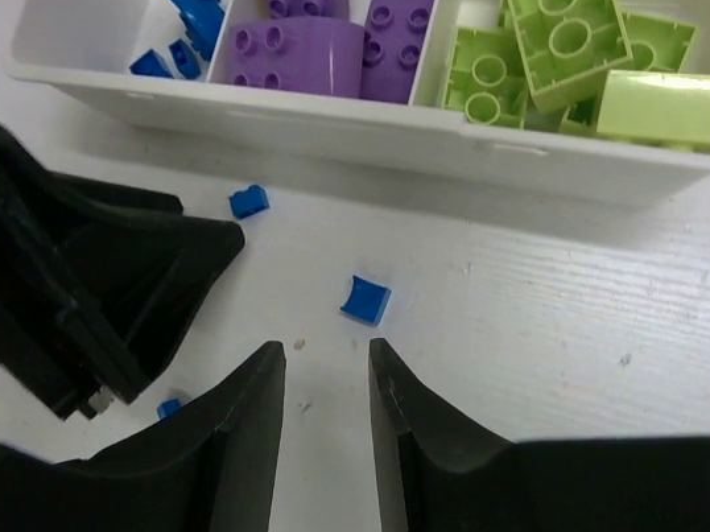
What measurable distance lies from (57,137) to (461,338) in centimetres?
24.1

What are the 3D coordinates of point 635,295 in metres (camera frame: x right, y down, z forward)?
(0.105, 0.011, 0.197)

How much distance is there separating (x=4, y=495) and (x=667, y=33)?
0.228m

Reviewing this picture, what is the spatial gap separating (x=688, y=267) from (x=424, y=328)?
10.0 centimetres

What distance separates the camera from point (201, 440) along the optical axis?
77 mm

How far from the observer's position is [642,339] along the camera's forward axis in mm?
193

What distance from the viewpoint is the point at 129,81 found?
197 millimetres

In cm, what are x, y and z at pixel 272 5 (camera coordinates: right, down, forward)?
(-3.6, -11.2, 22.6)

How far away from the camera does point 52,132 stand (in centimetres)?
28.6

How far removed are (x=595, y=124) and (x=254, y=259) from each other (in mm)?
149

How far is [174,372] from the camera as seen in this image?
0.239 m

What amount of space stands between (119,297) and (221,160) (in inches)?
4.01

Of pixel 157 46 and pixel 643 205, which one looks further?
pixel 157 46

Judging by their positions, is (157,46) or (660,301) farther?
(157,46)

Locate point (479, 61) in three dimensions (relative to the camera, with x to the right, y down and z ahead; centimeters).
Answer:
(4.7, -7.8, 20.1)

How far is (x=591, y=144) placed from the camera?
0.499 ft

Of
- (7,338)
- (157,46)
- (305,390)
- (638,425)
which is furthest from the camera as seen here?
(157,46)

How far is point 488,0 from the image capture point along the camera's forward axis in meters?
0.225

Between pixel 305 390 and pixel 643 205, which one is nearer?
pixel 643 205

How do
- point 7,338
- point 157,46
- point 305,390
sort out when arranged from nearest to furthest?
point 7,338
point 305,390
point 157,46

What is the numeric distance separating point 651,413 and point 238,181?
198 mm

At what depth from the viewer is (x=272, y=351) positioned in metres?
0.132

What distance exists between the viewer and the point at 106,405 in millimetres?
169
